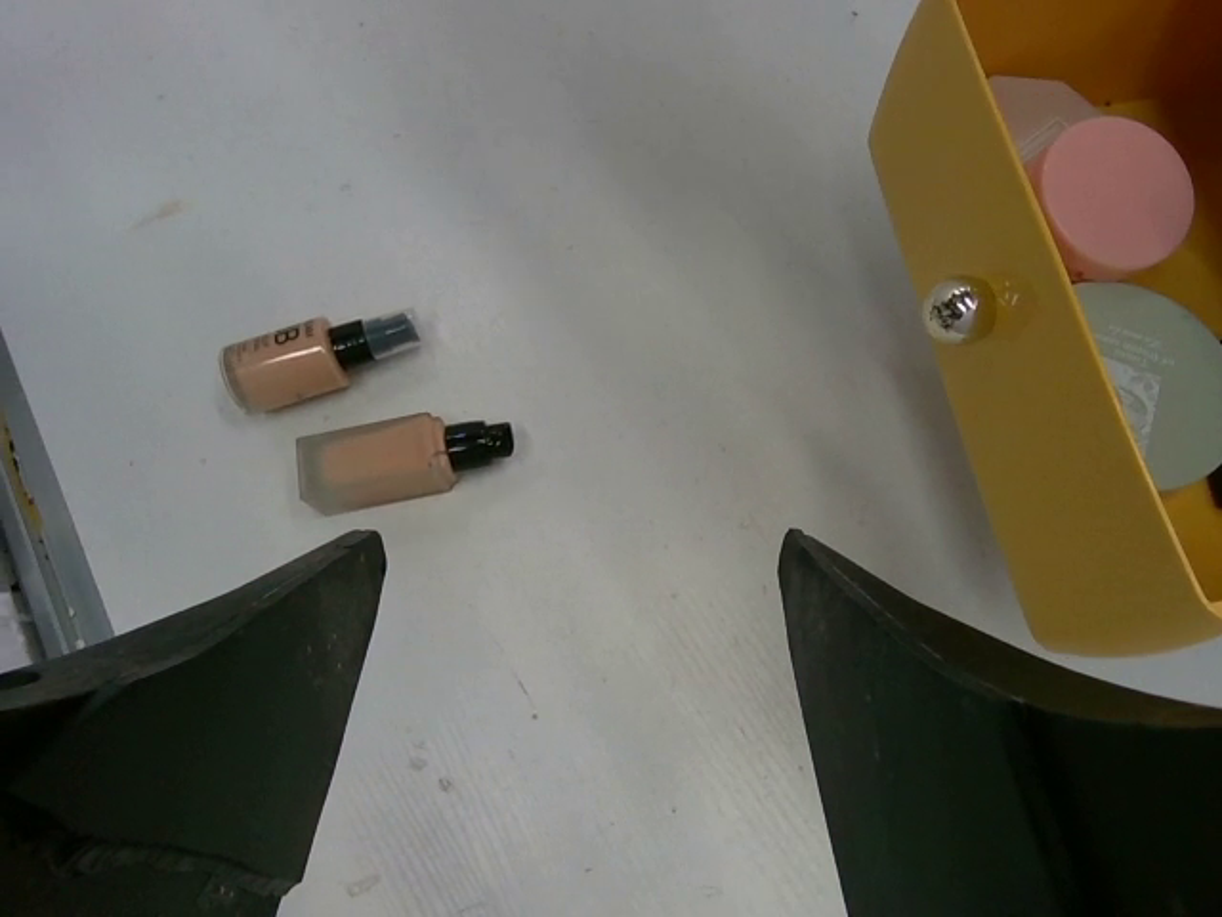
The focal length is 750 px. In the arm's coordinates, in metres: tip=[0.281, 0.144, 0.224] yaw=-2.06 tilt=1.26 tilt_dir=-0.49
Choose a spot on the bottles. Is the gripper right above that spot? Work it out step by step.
Bottles: at (392, 461)
Where the gripper would land: (600, 669)
Offset right in the image ≈ -0.096 m
Offset up in the image ≈ 0.088 m
Image right, in the arm's axes = (cos(yaw), sin(yaw)) = (cos(-2.06), sin(-2.06)) = (-0.470, -0.883)
Image up, in the arm's axes = (-sin(yaw), cos(yaw)) = (0.883, -0.470)
Move = offset right * image right + offset up * image up = -0.096 * (-0.470, -0.883) + 0.088 * (0.883, -0.470) = (0.123, 0.043) m
Goal = tip + move = (0.281, 0.144) + (0.123, 0.043) = (0.404, 0.187) m
Distance to move = sqrt(0.123^2 + 0.043^2) = 0.130 m
Lined up (within 0.02 m)? 0.130 >= 0.02, so no
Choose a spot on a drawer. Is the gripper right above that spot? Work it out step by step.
Drawer: at (993, 411)
Where the gripper would land: (600, 669)
Offset right in the image ≈ 0.131 m
Offset up in the image ≈ 0.069 m
Image right, in the arm's axes = (cos(yaw), sin(yaw)) = (cos(-2.06), sin(-2.06)) = (-0.470, -0.883)
Image up, in the arm's axes = (-sin(yaw), cos(yaw)) = (0.883, -0.470)
Move = offset right * image right + offset up * image up = 0.131 * (-0.470, -0.883) + 0.069 * (0.883, -0.470) = (-0.001, -0.148) m
Goal = tip + move = (0.281, 0.144) + (-0.001, -0.148) = (0.280, -0.004) m
Distance to move = sqrt((-0.001)^2 + (-0.148)^2) = 0.148 m
Lined up (within 0.02 m)? 0.148 >= 0.02, so no
